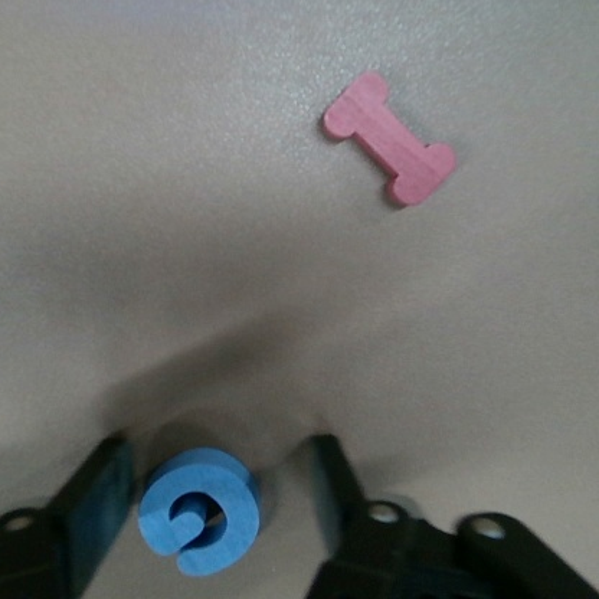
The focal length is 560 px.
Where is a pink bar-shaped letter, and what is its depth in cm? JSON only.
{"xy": [389, 157], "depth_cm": 13.3}
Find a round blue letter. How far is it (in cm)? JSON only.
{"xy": [199, 509], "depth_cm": 14.3}
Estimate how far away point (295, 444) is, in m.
0.150
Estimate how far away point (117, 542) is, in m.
0.153
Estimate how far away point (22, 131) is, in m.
0.135
